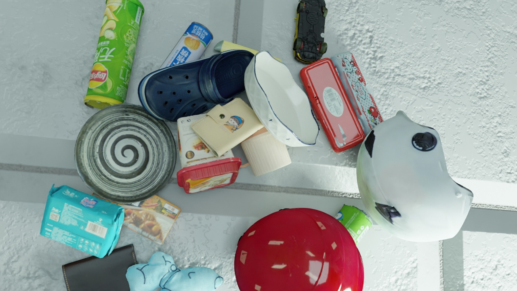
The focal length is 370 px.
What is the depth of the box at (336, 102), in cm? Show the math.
Opposite edges: (320, 59), (360, 143)
Actual size across the view ≈ 20.2 cm
Size in pixels = √((360 − 320)² + (143 − 59)²) = 93 px
Distance from the camera = focal length × actual size / size in pixels = 370 × 20.2 / 93 = 80.4 cm
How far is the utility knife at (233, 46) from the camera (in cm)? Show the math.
Opposite edges: (214, 48), (280, 59)
Actual size across the view ≈ 14.3 cm
Size in pixels = √((280 − 214)² + (59 − 48)²) = 67 px
Distance from the camera = focal length × actual size / size in pixels = 370 × 14.3 / 67 = 79.0 cm
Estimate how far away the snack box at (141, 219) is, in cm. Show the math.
Opposite edges: (111, 201), (167, 233)
Actual size across the view ≈ 12.0 cm
Size in pixels = √((167 − 111)² + (233 − 201)²) = 64 px
Distance from the camera = focal length × actual size / size in pixels = 370 × 12.0 / 64 = 69.4 cm
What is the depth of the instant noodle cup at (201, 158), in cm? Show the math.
Opposite edges: (204, 114), (204, 190)
Actual size across the view ≈ 14.4 cm
Size in pixels = 190 − 114 = 76 px
Distance from the camera = focal length × actual size / size in pixels = 370 × 14.4 / 76 = 70.1 cm
